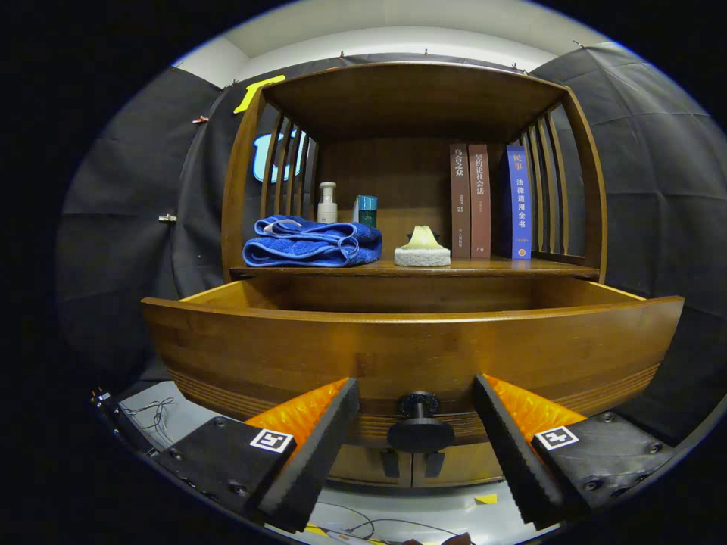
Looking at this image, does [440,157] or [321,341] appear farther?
[440,157]

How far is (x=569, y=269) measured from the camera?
242 millimetres

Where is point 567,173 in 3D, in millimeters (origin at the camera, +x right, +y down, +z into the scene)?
(826, -511, 704)

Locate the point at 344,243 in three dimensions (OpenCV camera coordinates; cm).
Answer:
(-2.6, -4.3, 31.7)

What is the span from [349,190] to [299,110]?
11.75 inches

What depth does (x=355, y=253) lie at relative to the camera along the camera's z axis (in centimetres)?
30.8

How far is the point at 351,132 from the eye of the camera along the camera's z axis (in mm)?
564

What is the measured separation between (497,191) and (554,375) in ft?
1.765

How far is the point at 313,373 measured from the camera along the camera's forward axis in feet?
0.499

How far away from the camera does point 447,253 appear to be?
0.308 metres

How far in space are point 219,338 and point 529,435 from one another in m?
0.206

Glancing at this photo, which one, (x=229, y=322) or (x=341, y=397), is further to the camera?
(x=229, y=322)

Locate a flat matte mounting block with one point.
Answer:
[217,462]

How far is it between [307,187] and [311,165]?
80 millimetres

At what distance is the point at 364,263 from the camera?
35.0cm

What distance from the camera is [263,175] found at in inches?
16.38

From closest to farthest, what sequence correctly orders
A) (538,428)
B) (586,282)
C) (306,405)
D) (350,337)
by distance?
(538,428) < (306,405) < (350,337) < (586,282)

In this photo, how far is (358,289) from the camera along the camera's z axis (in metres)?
0.431
